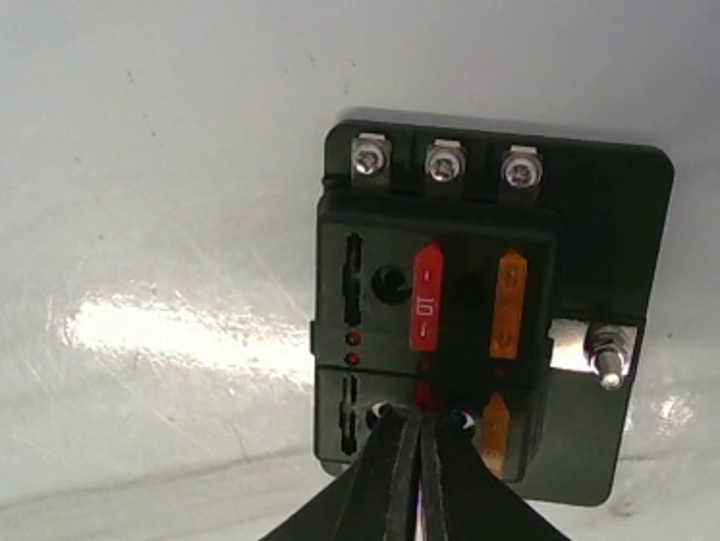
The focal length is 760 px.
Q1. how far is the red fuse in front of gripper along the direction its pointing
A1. About 25 millimetres

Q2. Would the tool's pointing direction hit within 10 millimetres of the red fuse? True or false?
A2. False

